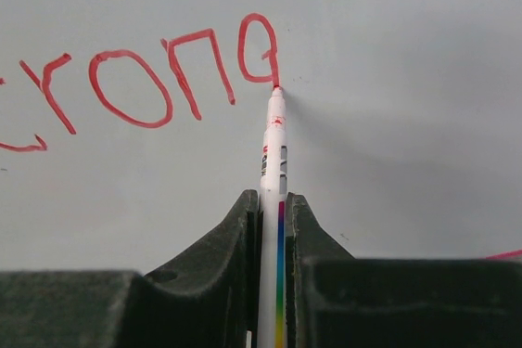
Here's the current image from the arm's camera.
### Can u tell how long the red handwritten marker lettering at column 122, row 53 is
Give it in millimetres. No need to be exact. Format: JSON
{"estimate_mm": 41}

### please estimate depth for the red handwritten marker lettering at column 122, row 53
Give it in millimetres. No need to be exact. Format: JSON
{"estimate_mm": 168}

### At what distance from the camera does the whiteboard at column 472, row 44 appear in millimetres? No need to be exact. Format: JSON
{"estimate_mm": 189}

